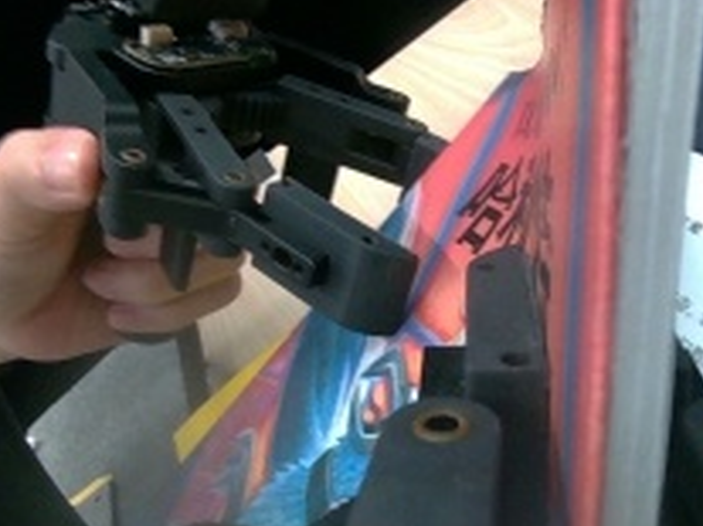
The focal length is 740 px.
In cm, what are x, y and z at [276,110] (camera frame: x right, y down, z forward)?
(-2.2, -4.8, 23.9)

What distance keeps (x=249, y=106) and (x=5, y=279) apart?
92 mm

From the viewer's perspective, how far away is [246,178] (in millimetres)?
183

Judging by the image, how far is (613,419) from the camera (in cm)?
6.1

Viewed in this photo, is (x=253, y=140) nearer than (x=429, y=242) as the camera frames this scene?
No

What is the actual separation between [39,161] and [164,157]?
3.5cm

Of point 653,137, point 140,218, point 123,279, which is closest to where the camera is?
point 653,137

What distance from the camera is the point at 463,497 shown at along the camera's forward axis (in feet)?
0.195

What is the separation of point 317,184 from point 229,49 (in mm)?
51

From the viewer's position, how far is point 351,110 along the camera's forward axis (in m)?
0.234

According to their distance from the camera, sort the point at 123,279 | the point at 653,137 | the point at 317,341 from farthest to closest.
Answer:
1. the point at 123,279
2. the point at 317,341
3. the point at 653,137

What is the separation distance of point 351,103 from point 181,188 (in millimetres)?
78

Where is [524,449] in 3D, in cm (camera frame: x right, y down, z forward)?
(1.9, 2.1, 7.9)

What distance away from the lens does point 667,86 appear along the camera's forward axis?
5.6cm

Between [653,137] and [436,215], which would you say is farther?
[436,215]

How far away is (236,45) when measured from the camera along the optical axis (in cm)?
24.4

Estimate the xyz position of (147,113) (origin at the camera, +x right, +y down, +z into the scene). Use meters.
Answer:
(-0.051, -0.039, 0.203)

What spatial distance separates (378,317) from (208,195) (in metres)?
0.050

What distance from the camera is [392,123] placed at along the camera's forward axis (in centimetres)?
23.0

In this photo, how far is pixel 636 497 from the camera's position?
6.2 centimetres

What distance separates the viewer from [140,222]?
0.181 meters

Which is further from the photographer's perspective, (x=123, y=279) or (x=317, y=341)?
(x=123, y=279)

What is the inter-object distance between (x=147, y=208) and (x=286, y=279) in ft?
0.114
